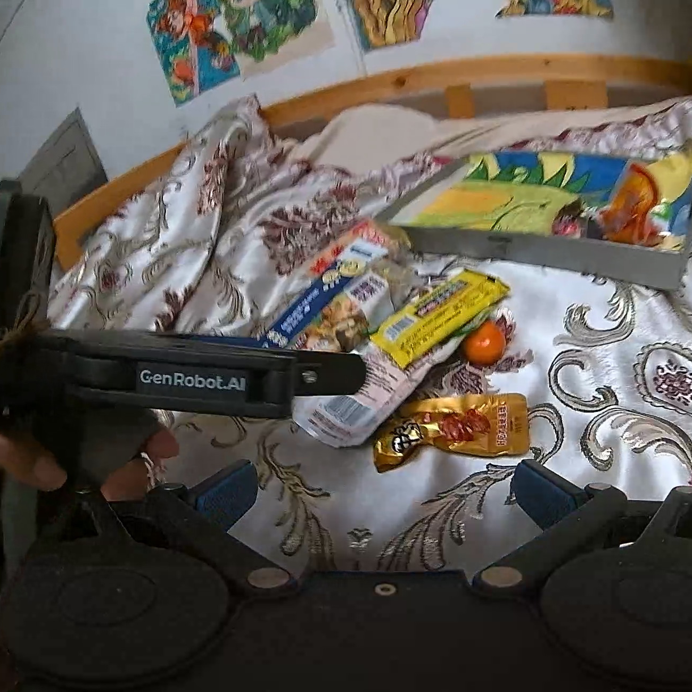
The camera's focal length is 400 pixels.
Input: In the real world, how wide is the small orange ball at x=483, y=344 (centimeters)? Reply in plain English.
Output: To grasp the small orange ball at x=483, y=344, the gripper must open about 3.5 centimeters.
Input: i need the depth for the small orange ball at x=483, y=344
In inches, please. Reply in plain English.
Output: The depth of the small orange ball at x=483, y=344 is 11.2 inches.
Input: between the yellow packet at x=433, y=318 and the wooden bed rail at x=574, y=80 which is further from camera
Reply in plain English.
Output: Of the two, the yellow packet at x=433, y=318 and the wooden bed rail at x=574, y=80, the farther is the wooden bed rail.
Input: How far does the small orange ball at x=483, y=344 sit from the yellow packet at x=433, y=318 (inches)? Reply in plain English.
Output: The distance from the yellow packet at x=433, y=318 to the small orange ball at x=483, y=344 is 1.7 inches.
